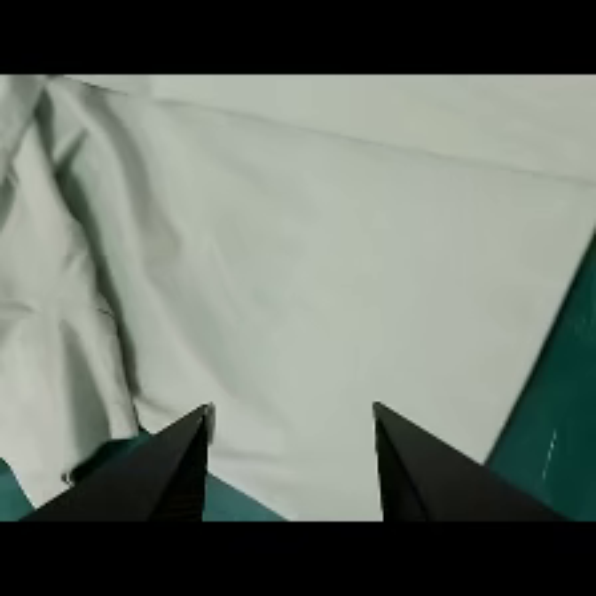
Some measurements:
[INFO] sensor-to-spot at pixel x=184, y=251 distance: 0.42 m
[INFO] direct distance the spot at pixel x=35, y=379–the spot at pixel x=184, y=251: 0.16 m
[INFO] distance camera to the spot at pixel x=89, y=182: 0.45 m
[INFO] distance camera to the spot at pixel x=195, y=488: 0.15 m
[INFO] the spot at pixel x=81, y=286 z-depth: 0.45 m
